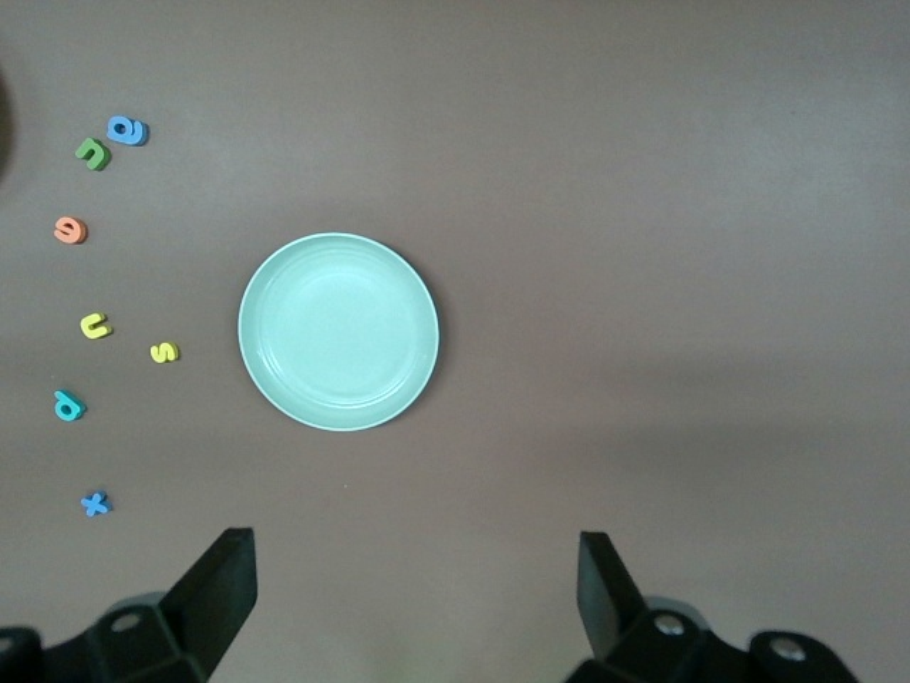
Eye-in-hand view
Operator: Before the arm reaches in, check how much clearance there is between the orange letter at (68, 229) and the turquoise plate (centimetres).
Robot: 17.5 centimetres
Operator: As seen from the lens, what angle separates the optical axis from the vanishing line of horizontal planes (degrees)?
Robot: 79 deg
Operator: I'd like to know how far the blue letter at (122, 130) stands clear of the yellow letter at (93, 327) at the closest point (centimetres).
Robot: 17.2 centimetres
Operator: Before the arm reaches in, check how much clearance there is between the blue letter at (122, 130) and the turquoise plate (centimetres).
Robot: 16.4 centimetres
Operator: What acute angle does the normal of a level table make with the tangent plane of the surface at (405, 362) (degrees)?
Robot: 69 deg
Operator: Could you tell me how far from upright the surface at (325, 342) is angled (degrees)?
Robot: 89 deg
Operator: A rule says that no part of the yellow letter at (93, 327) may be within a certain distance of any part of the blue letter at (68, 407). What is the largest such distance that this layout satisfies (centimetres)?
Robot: 6.6 centimetres
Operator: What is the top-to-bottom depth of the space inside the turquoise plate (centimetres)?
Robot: 2.0 centimetres
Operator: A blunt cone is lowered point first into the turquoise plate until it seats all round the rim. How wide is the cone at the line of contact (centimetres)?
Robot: 18.8 centimetres
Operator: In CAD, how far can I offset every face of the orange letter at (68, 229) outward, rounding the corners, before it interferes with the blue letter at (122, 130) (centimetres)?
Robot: 8.7 centimetres
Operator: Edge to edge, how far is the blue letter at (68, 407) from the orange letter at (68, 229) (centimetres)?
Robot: 15.6 centimetres
